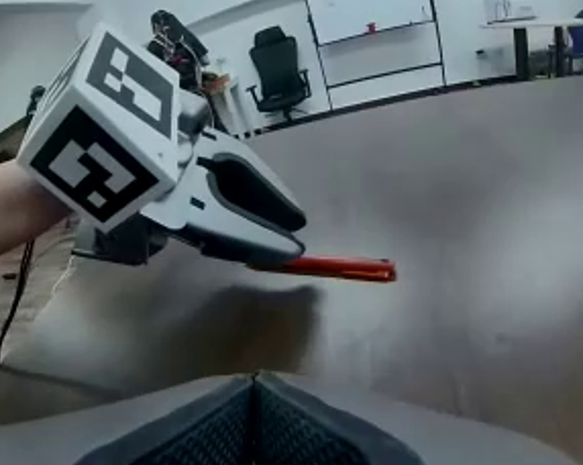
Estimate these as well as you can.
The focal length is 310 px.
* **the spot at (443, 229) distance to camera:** 1 foot
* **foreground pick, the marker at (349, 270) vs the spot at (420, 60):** the marker at (349, 270)
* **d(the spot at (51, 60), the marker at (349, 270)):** 12 feet
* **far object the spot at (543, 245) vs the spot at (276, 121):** the spot at (276, 121)
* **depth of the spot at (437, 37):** 9 feet
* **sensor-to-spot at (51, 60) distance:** 8 feet
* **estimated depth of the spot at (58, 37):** 8 feet
